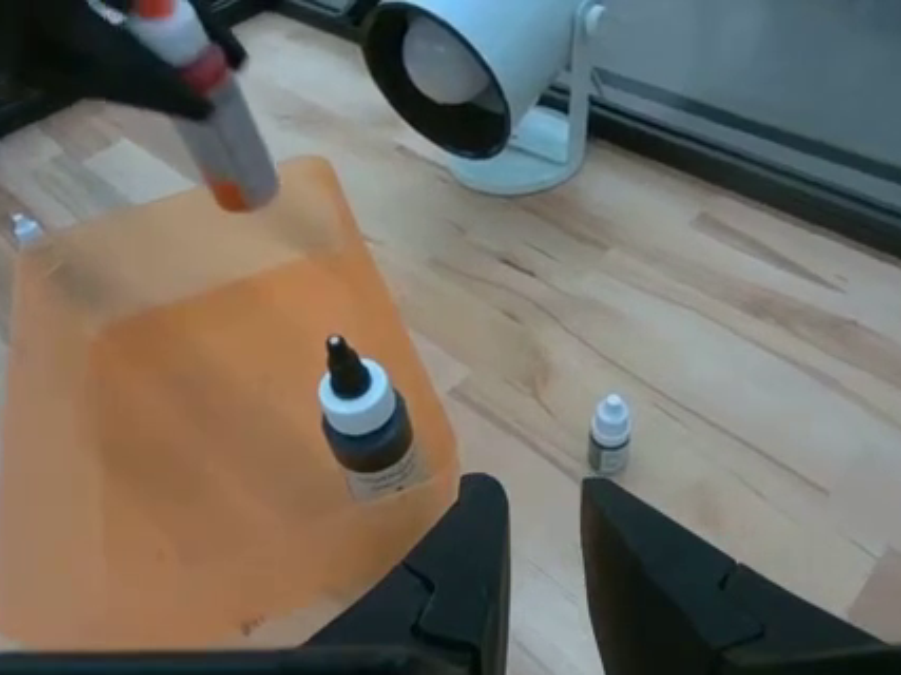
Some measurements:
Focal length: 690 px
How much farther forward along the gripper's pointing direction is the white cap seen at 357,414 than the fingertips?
Roughly 14.1 centimeters

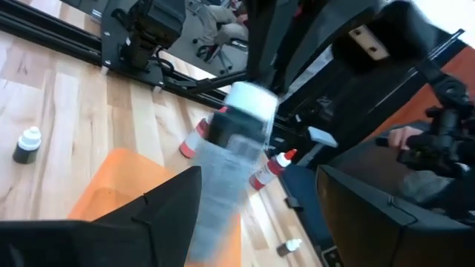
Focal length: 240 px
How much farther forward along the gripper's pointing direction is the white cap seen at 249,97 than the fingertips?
Roughly 2.8 centimeters

